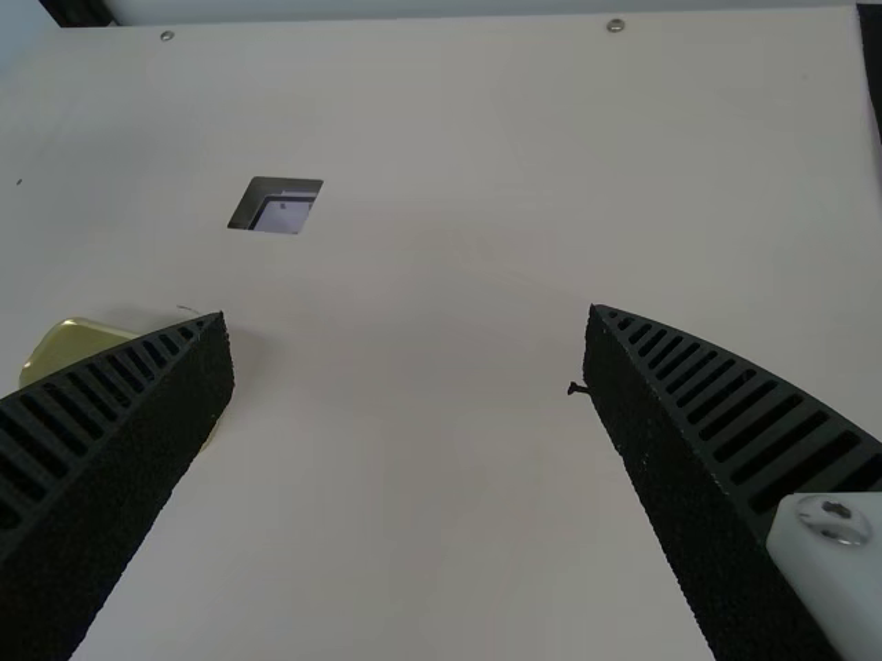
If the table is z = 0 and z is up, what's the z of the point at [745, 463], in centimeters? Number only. 19.5
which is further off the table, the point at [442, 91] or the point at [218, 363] point at [218, 363]
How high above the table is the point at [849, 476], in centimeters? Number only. 19.8
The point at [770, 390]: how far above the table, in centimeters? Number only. 18.9
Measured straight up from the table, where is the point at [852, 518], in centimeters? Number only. 20.7
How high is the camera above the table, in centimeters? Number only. 27.4
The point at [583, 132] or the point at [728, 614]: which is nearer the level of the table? point at [583, 132]
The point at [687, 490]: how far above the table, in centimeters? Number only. 18.8
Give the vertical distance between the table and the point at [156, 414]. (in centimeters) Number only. 19.8
